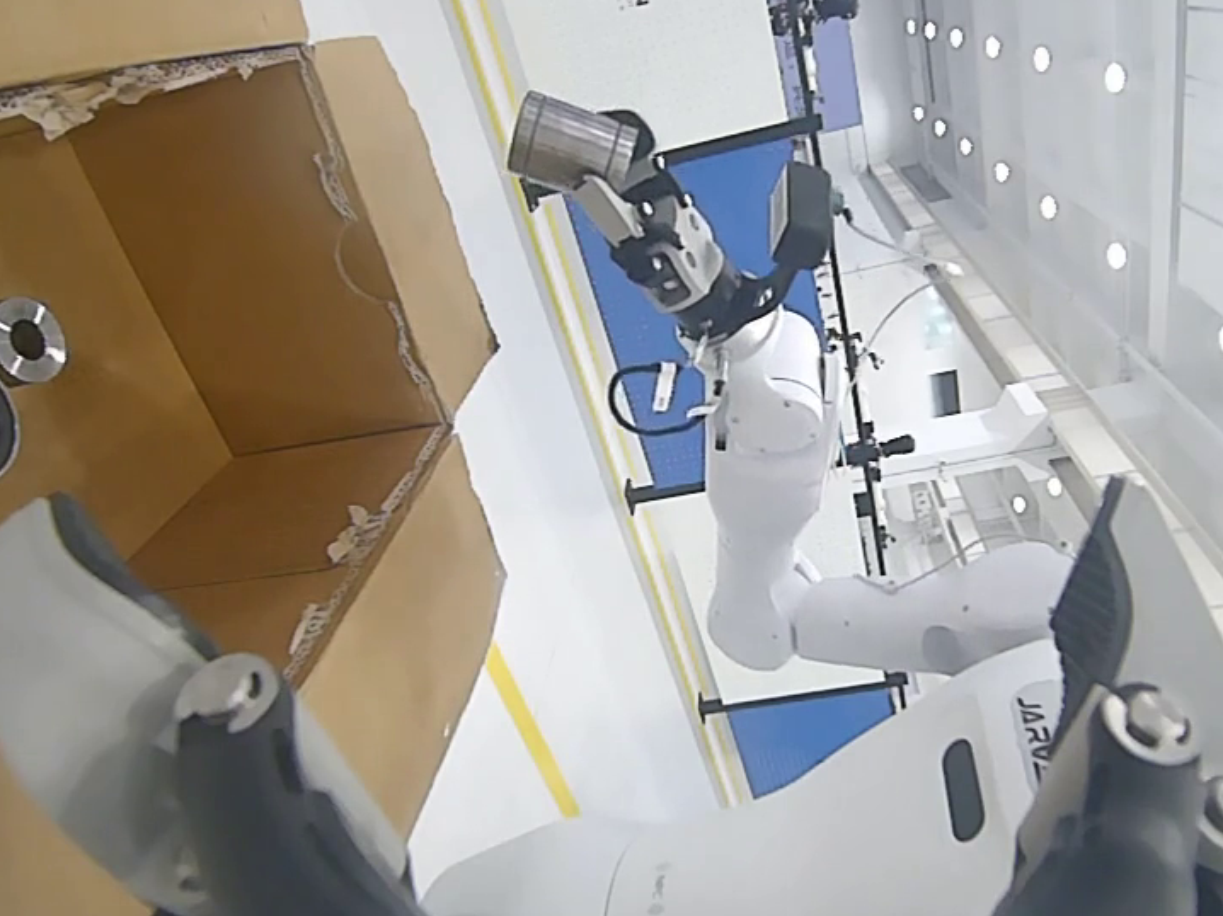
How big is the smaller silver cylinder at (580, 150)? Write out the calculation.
Physical span ≈ 7.5 cm
Edges: (513, 129), (631, 167)
Span in pixels = √((631 − 513)² + (167 − 129)²) = 124 px
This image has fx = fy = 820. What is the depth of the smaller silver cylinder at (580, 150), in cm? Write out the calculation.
Depth = focal length × physical span / span in pixels = 820 × 7.5 / 124 = 49.6 cm
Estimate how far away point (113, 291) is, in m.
0.45
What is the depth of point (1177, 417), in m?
6.32
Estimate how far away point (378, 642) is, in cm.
39.1
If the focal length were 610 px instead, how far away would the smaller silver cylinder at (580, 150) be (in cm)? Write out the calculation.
Depth = focal length × physical span / span in pixels = 610 × 7.5 / 124 = 36.9 cm
